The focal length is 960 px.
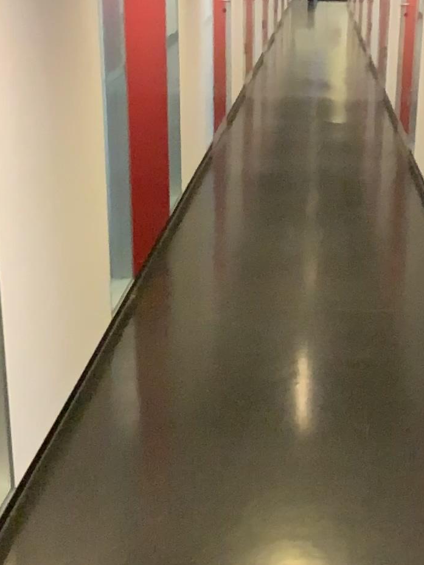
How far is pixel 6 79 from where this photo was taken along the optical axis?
250cm

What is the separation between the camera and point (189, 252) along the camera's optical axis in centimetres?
492

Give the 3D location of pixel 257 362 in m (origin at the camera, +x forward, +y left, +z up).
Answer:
(3.63, -0.17, -0.30)

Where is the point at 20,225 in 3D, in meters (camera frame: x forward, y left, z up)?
(2.67, 0.52, 0.16)

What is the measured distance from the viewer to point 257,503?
2.73 meters

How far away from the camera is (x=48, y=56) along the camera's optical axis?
282 cm

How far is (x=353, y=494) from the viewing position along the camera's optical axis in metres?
2.76

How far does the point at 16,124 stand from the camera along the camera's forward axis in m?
2.60

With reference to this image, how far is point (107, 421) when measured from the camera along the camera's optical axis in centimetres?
320

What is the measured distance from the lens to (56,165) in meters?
2.97

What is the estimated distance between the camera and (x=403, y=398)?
332 centimetres

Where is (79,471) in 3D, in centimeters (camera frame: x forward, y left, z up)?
(291, 39, -56)
